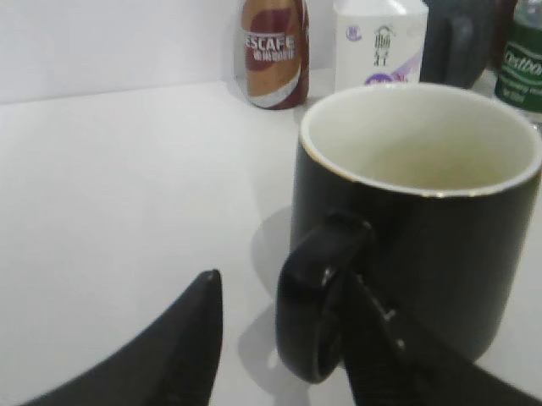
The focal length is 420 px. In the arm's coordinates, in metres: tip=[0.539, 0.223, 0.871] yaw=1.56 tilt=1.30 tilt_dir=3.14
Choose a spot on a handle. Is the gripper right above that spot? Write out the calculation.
Handle: pixel (318, 314)
Going straight down, the gripper lands at: (280, 311)
Offset right in the picture ≈ 0.010 m
Offset up in the picture ≈ -0.006 m
Picture right, in the arm's axes = (cos(yaw), sin(yaw)) = (cos(1.56), sin(1.56)) = (0.011, 1.000)
Picture up, in the arm's axes = (-sin(yaw), cos(yaw)) = (-1.000, 0.011)
Move = offset right * picture right + offset up * picture up = 0.010 * (0.011, 1.000) + (-0.006) * (-1.000, 0.011) = (0.006, 0.010) m
Goal = tip + move = (0.539, 0.223) + (0.006, 0.010) = (0.545, 0.233) m
Length of the move = sqrt(0.006^2 + 0.010^2) = 0.012 m
Lined up (within 0.02 m)? 0.012 < 0.02, so yes
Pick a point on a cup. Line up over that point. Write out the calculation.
Cup: pixel (423, 212)
Going straight down, the gripper lands at: (280, 311)
Offset right in the picture ≈ 0.039 m
Offset up in the picture ≈ 0.012 m
Picture right, in the arm's axes = (cos(yaw), sin(yaw)) = (cos(1.56), sin(1.56)) = (0.011, 1.000)
Picture up, in the arm's axes = (-sin(yaw), cos(yaw)) = (-1.000, 0.011)
Move = offset right * picture right + offset up * picture up = 0.039 * (0.011, 1.000) + 0.012 * (-1.000, 0.011) = (-0.012, 0.039) m
Goal = tip + move = (0.539, 0.223) + (-0.012, 0.039) = (0.527, 0.262) m
Length of the move = sqrt((-0.012)^2 + 0.039^2) = 0.041 m
Lined up before moving (within 0.02 m)? 0.041 >= 0.02, so no
